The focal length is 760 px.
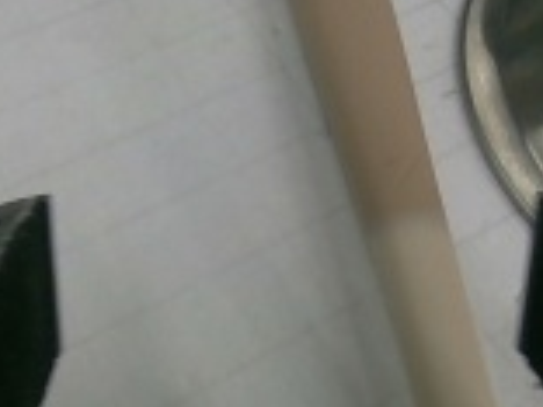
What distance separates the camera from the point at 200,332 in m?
0.148

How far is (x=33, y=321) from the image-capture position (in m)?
0.089

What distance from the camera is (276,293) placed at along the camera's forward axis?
0.154m

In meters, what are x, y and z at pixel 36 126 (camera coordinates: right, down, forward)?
(-0.053, -0.017, 0.168)

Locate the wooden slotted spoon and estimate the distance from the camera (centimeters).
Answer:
[388,220], 16.1 centimeters

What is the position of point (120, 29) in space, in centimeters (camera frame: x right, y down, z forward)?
(-3.8, -4.3, 18.5)

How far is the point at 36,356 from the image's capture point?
0.290 feet

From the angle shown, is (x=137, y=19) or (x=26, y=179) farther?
(x=137, y=19)

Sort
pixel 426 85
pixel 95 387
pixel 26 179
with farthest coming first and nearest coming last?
pixel 426 85, pixel 26 179, pixel 95 387

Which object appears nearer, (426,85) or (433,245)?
(433,245)

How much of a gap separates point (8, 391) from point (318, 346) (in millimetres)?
81

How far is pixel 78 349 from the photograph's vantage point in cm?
14.4

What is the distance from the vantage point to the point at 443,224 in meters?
0.164

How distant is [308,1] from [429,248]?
0.222 ft

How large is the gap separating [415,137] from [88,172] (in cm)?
7.2

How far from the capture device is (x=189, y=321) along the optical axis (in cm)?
14.9

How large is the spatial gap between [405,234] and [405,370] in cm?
2.9

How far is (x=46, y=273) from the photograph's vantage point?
9.6 centimetres
